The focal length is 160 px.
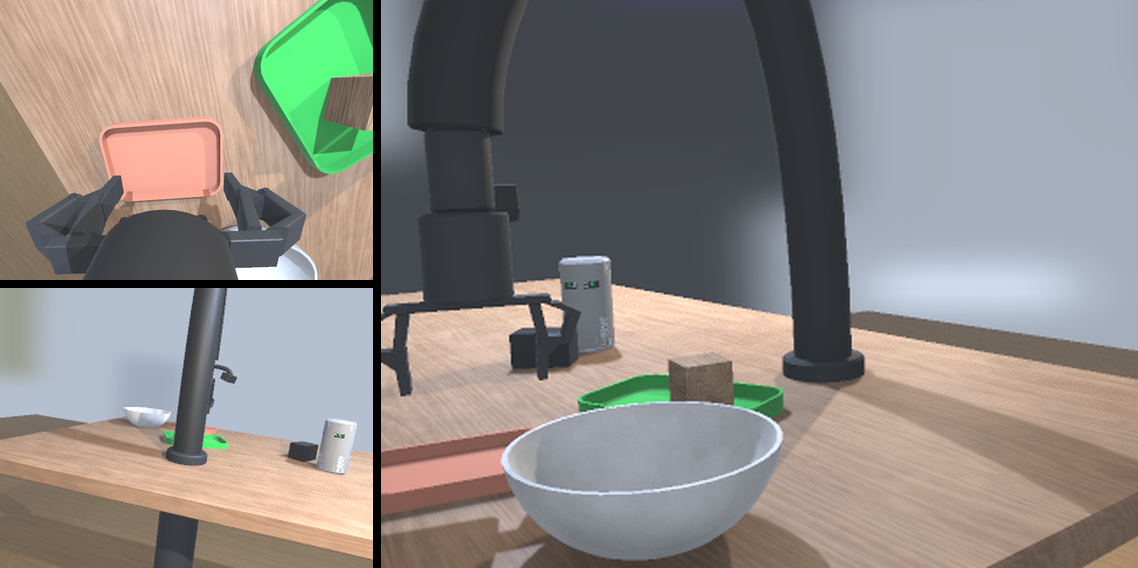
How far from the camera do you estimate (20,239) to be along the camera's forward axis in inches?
57.46

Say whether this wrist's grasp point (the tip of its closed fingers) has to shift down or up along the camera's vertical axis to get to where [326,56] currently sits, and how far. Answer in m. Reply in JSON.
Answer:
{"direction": "up", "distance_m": 0.121}

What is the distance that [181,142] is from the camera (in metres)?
0.191

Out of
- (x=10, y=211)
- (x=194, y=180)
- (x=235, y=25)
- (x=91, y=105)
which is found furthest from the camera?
(x=10, y=211)

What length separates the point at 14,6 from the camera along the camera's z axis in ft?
0.484

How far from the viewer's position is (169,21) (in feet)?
0.503

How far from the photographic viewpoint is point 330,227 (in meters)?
0.243

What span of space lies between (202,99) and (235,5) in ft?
0.293

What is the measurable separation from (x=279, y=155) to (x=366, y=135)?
0.101 meters

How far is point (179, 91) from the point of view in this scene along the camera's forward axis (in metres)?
0.175

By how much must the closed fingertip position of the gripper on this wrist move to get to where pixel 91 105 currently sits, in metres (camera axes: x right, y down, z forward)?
(-0.093, -0.074, 0.040)

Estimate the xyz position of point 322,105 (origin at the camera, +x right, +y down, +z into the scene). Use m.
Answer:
(0.150, -0.038, 0.179)

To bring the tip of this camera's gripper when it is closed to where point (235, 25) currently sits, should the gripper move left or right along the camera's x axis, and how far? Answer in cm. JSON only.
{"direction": "right", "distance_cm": 5.8}

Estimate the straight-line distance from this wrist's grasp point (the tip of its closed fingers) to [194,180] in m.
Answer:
0.076

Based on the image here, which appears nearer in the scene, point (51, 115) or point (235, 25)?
point (235, 25)

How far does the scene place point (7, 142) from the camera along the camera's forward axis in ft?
3.776

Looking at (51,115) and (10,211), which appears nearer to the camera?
(51,115)

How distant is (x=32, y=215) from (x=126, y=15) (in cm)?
191.1

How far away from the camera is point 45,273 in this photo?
161.7 centimetres

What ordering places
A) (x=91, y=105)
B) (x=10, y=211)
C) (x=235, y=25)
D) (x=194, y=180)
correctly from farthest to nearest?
(x=10, y=211) → (x=194, y=180) → (x=91, y=105) → (x=235, y=25)

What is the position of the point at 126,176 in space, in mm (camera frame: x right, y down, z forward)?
(-77, 46, 205)

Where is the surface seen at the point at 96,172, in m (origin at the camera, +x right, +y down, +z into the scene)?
(-0.114, 0.041, 0.206)

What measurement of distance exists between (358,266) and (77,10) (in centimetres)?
53.2

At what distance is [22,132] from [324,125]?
1.611 m

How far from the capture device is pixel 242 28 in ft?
0.513

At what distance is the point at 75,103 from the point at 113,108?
42 mm
